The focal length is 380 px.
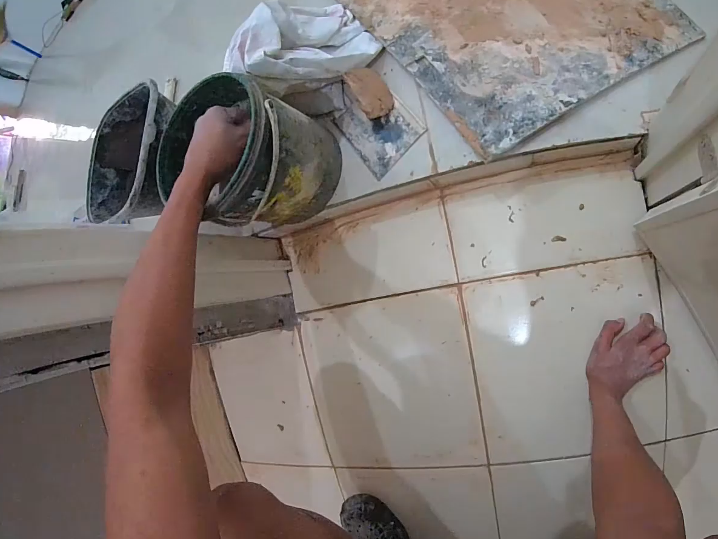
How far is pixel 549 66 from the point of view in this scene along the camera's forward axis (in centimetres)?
39.6

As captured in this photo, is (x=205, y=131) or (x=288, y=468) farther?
(x=288, y=468)

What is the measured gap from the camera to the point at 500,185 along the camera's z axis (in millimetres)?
501

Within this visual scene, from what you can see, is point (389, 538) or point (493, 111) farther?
point (389, 538)

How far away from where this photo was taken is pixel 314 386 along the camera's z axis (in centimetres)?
65.9

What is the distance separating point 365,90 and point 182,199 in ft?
0.93

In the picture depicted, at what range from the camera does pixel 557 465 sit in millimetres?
472

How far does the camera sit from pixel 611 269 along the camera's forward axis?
0.44 m

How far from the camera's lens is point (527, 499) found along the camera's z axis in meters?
0.49

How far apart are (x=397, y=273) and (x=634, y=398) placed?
1.381 feet

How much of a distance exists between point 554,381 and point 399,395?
250mm

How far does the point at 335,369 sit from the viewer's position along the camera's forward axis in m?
0.64

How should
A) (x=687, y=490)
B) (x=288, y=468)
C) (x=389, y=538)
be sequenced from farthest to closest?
(x=288, y=468) → (x=389, y=538) → (x=687, y=490)

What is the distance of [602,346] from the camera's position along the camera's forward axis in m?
0.42

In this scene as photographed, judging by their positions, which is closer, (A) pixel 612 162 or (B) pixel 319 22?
(A) pixel 612 162

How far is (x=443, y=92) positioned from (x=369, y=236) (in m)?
0.25

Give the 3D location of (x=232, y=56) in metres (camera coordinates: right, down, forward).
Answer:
(-0.187, -0.293, 0.433)

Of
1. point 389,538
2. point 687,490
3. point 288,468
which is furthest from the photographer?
point 288,468

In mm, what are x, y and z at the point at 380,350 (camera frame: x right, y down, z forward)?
(35, 131, 599)

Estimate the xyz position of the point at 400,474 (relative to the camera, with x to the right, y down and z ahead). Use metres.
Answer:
(0.063, 0.362, 0.589)

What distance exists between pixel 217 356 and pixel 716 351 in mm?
926

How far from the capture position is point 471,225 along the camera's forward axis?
524 mm

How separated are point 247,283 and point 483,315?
396mm
